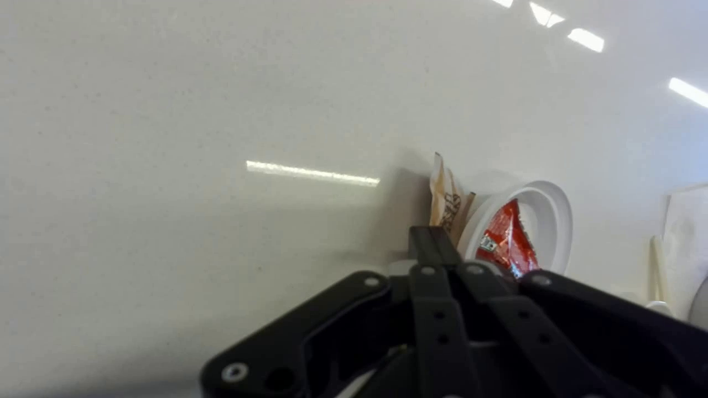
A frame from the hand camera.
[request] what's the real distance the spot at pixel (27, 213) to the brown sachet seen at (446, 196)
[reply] About 15.7 centimetres, straight-line.
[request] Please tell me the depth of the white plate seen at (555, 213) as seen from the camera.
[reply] That's 22.7 centimetres.
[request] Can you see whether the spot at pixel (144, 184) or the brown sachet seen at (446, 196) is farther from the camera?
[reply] I'd go with the brown sachet seen at (446, 196).
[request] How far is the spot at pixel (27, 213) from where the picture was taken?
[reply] I'd say 12.3 centimetres.
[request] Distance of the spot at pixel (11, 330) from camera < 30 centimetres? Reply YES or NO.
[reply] YES
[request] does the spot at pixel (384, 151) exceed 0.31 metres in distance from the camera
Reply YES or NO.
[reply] NO
